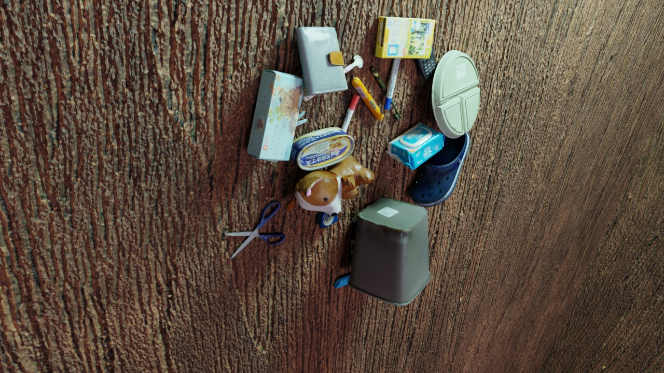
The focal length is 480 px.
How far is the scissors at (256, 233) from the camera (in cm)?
110.8
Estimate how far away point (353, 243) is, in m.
1.326
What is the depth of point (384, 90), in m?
1.149
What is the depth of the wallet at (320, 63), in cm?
94.9
